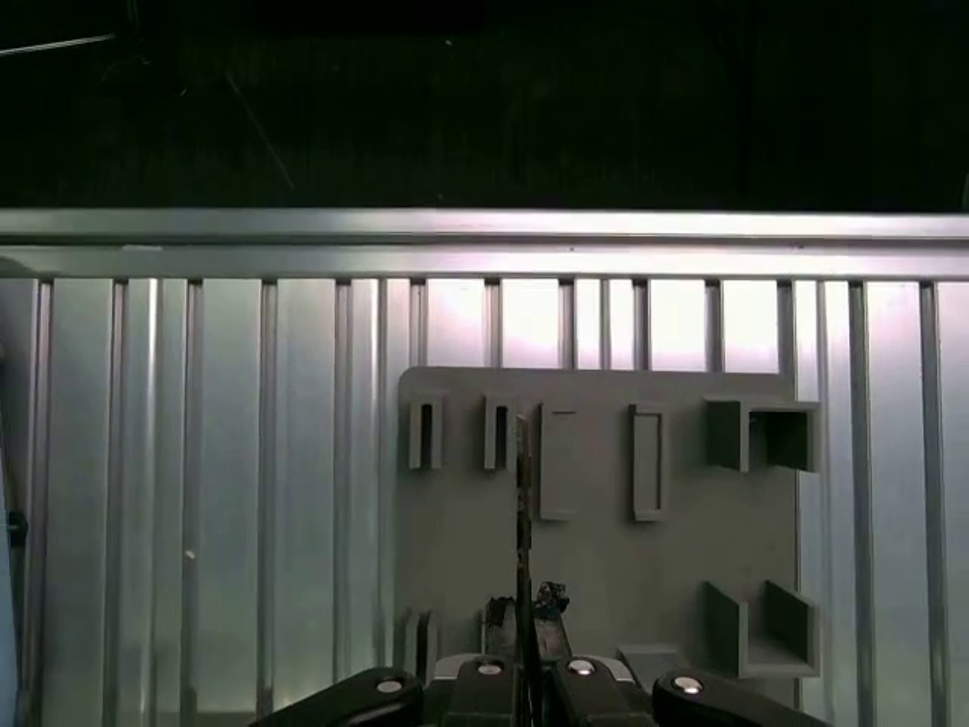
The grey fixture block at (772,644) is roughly 5 cm across.
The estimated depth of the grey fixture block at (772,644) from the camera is 29 cm.
